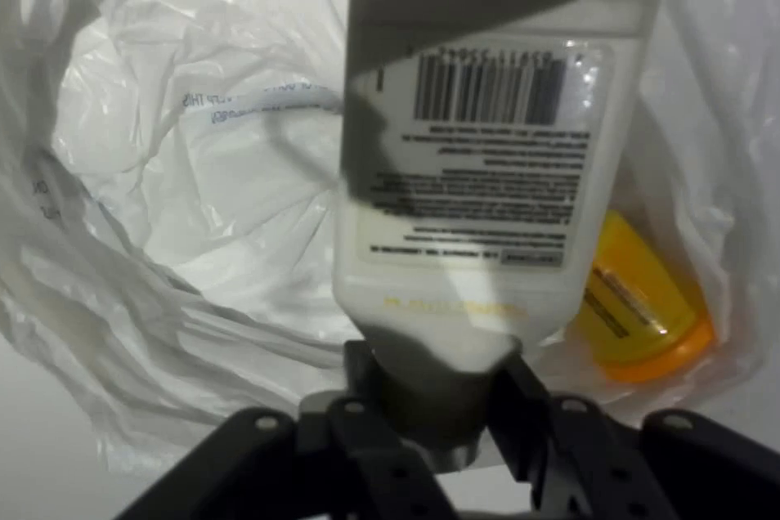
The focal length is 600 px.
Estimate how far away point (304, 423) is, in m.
0.13
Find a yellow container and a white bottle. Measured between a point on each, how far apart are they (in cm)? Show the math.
Yellow container: pixel (633, 298), depth ≈ 22.4 cm
White bottle: pixel (449, 283), depth ≈ 12.9 cm
Offset across the image ≈ 8.9 cm
Depth offset = 22.4 - 12.9 = 9.5 cm
Straight-line distance = √(offset across the image² + depth offset²) = √(8.9² + 9.5²) = 13.0 cm
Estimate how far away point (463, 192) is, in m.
0.12
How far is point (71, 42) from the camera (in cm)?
24.0
